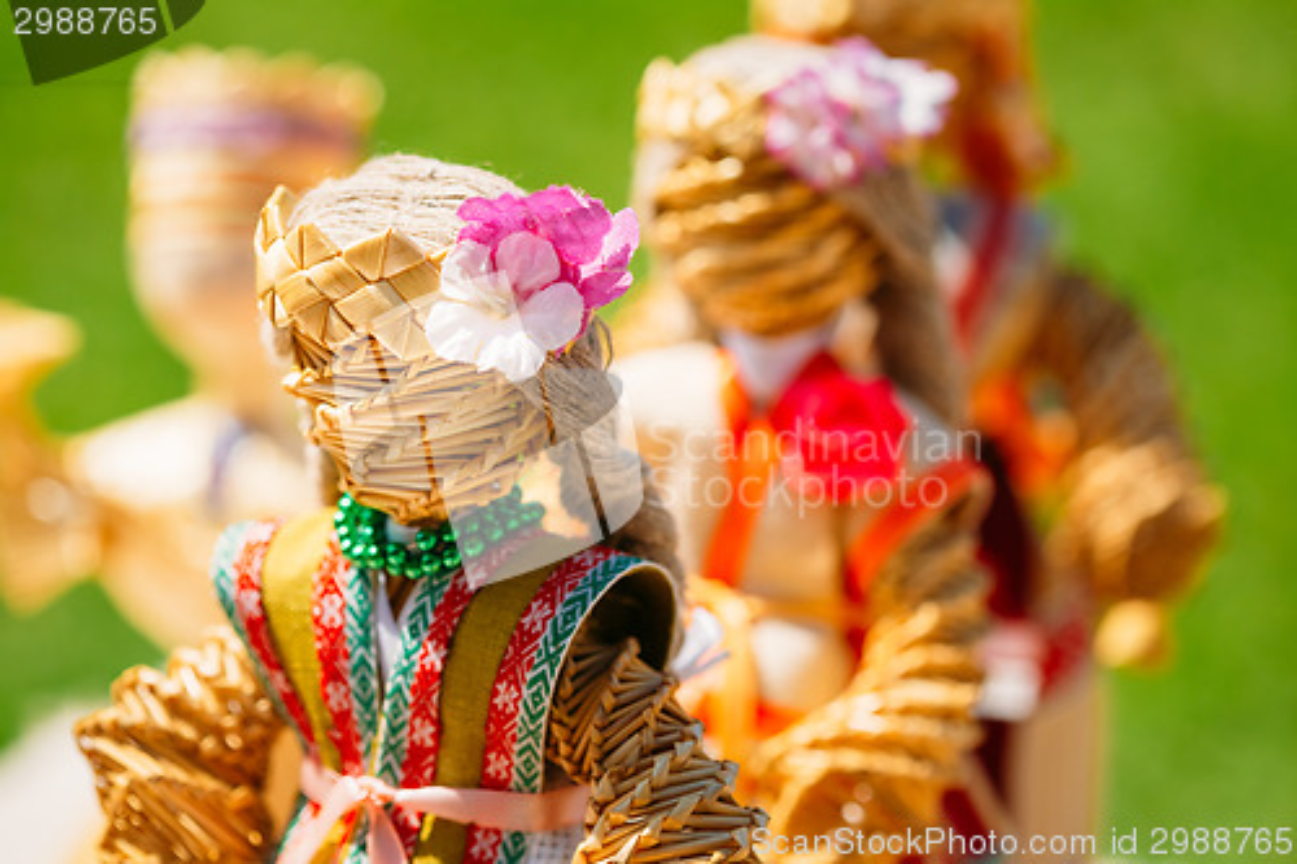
Which is the more faraway one, the straw doll at (813, 426) or the pink flower hair decoration at (527, 278)?
(A) the pink flower hair decoration
(B) the straw doll
=> (B) the straw doll
Guess how far the green bead necklace is from the lens.
(A) 0.52 m
(B) 1.13 m
(C) 0.76 m
(D) 1.66 m
=> (A) 0.52 m
Let me know the depth of the spot at pixel (473, 509).
(A) 0.51 m
(B) 0.82 m
=> (A) 0.51 m
Estimate depth: the spot at pixel (932, 509).
(A) 1.16 m
(B) 0.64 m
(C) 0.35 m
=> (B) 0.64 m
Estimate how far from the lens the spot at pixel (356, 701) is.
(A) 0.52 m
(B) 0.30 m
(C) 0.18 m
(D) 0.90 m
=> (A) 0.52 m
Along the viewing direction, how far away is the spot at pixel (252, 618)?
(A) 1.16 m
(B) 0.78 m
(C) 0.53 m
=> (C) 0.53 m
